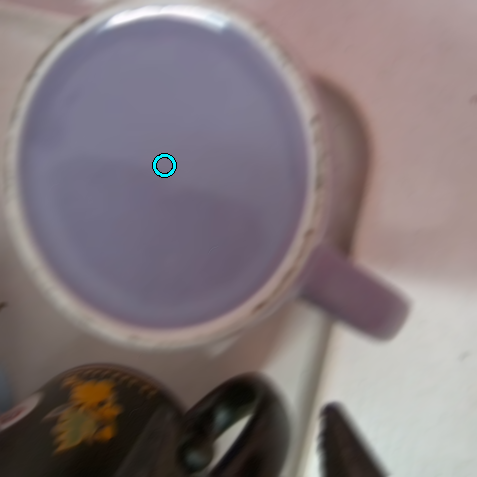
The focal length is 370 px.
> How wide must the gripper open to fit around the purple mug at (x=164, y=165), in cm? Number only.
7.1
